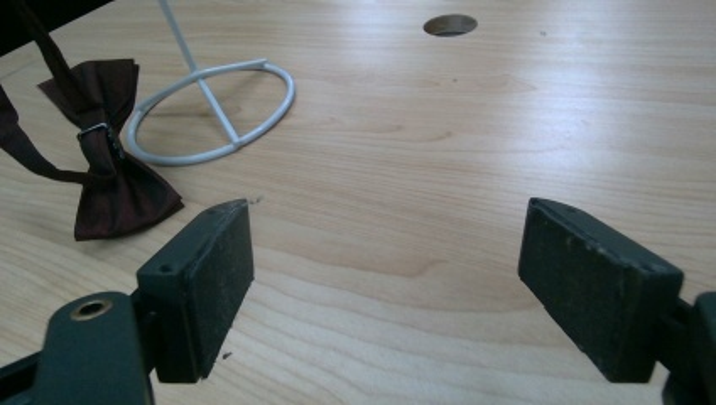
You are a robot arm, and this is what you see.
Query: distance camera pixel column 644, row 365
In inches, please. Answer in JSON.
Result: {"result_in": 2.7}
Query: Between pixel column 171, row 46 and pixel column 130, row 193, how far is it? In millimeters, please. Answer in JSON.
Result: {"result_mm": 259}
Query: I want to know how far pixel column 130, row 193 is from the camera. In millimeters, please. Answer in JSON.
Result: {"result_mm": 222}
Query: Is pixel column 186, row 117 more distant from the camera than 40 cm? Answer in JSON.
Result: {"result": false}
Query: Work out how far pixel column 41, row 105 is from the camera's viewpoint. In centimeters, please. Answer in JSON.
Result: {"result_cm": 35.2}
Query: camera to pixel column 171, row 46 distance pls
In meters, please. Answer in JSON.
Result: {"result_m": 0.407}
